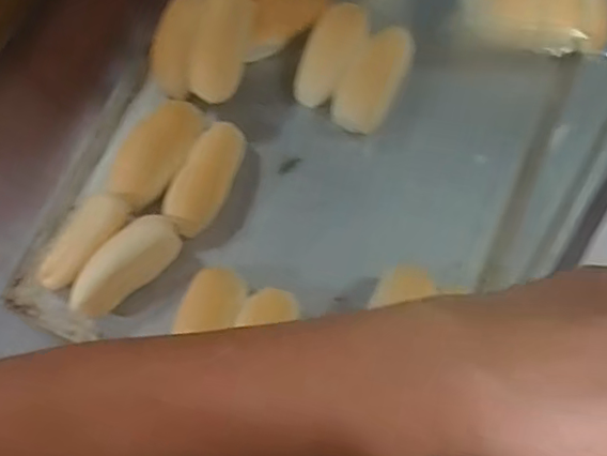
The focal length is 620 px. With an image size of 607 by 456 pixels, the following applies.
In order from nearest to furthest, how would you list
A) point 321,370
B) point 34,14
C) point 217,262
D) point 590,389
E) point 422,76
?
point 590,389
point 321,370
point 217,262
point 422,76
point 34,14

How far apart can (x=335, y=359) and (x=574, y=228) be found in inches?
11.88

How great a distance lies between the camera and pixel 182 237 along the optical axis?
0.457 m

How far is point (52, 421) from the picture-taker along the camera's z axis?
208 mm

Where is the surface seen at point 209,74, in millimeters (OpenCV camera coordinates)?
(-70, -115, 467)

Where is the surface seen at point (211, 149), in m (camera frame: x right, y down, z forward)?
(-0.069, -0.059, 0.467)

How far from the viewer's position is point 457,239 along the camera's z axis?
0.457m

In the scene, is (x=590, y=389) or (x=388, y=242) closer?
(x=590, y=389)

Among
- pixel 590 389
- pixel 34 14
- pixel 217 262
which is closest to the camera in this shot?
pixel 590 389

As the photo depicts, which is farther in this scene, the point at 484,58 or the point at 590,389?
the point at 484,58

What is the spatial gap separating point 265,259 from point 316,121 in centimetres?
12.0

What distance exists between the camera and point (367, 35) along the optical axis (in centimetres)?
47.1

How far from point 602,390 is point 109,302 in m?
0.339

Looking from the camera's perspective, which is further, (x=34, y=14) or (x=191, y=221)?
(x=34, y=14)

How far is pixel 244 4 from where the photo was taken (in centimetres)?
46.7

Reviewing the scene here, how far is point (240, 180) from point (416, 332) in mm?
287

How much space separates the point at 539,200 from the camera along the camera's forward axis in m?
0.457

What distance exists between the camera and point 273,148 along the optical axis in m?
0.484

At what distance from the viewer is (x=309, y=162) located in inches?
18.90

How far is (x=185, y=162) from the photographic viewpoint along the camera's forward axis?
46.4cm

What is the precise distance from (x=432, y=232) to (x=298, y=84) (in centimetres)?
15.5

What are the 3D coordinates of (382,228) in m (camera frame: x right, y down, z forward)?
(0.059, 0.000, 0.465)

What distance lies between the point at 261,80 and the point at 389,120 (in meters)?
0.108
